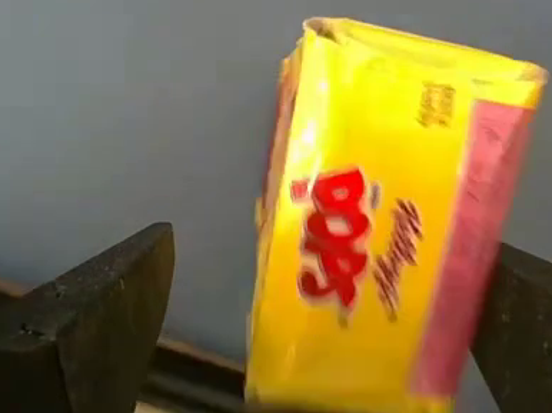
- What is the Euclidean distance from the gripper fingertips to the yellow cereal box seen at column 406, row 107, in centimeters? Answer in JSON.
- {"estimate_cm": 4.8}
